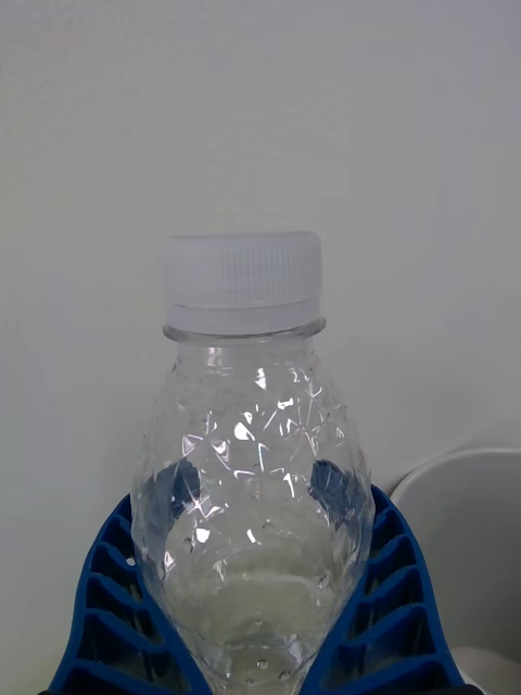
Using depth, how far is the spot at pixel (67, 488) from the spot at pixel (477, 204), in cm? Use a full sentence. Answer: In the real scene, the spot at pixel (67, 488) and the spot at pixel (477, 204) are separated by 28.9 cm, point to point.
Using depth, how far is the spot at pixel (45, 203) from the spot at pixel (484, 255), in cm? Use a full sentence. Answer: In the real scene, the spot at pixel (45, 203) and the spot at pixel (484, 255) are separated by 26.7 cm, point to point.
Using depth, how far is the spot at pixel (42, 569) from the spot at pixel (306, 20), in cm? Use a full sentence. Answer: In the real scene, the spot at pixel (42, 569) and the spot at pixel (306, 20) are separated by 29.2 cm, point to point.
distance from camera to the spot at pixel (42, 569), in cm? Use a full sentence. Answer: The spot at pixel (42, 569) has a depth from the camera of 20.9 cm.
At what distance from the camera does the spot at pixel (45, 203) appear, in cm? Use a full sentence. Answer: The camera sees the spot at pixel (45, 203) at a depth of 16.9 cm.
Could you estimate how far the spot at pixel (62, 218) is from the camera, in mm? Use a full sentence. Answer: The camera sees the spot at pixel (62, 218) at a depth of 173 mm.
